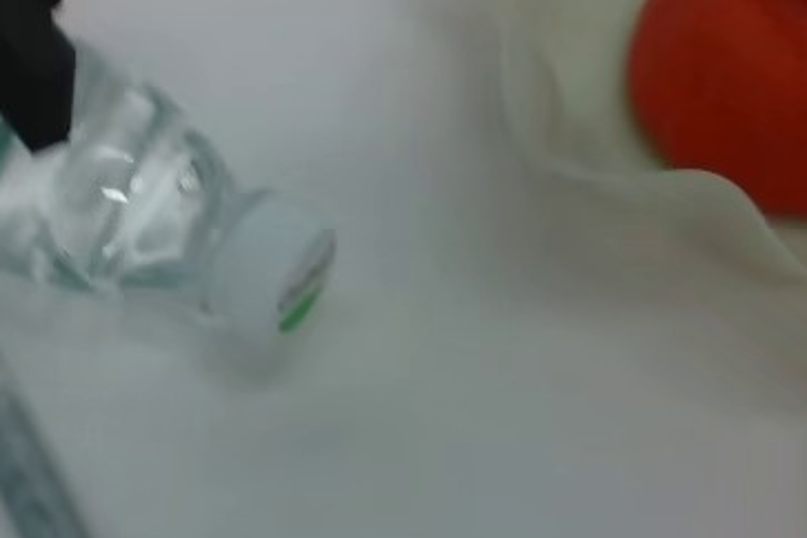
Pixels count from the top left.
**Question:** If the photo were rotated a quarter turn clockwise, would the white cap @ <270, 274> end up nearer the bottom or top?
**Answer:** top

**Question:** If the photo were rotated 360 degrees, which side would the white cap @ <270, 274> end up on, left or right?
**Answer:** left

